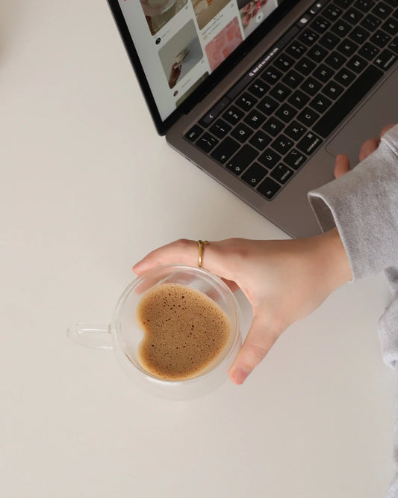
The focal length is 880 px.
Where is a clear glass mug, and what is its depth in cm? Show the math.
Position in the image: (133, 333)
Endpoints: (69, 336), (240, 327)
Apparent size = sqrt((240 - 69)^2 + (336 - 327)^2) = 171 px
Physical size ≈ 13.6 cm
Distance from the camera = focal length * physical size / apparent size = 880 * 13.6 / 171 = 70.0 cm
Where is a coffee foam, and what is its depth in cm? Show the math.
Position in the image: (180, 331)
Endpoints: (175, 283), (184, 378)
Apparent size = sqrt((184 - 175)^2 + (378 - 283)^2) = 95 px
Physical size ≈ 7.5 cm
Distance from the camera = focal length * physical size / apparent size = 880 * 7.5 / 95 = 69.5 cm
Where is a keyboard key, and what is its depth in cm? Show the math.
Position in the image: (347, 101)
Endpoints: (317, 133), (378, 69)
Apparent size = sqrt((378 - 317)^2 + (133 - 69)^2) = 88 px
Physical size ≈ 8.1 cm
Distance from the camera = focal length * physical size / apparent size = 880 * 8.1 / 88 = 81.0 cm
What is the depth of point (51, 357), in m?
0.724
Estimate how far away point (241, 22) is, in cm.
79.2
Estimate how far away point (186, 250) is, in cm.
71.4
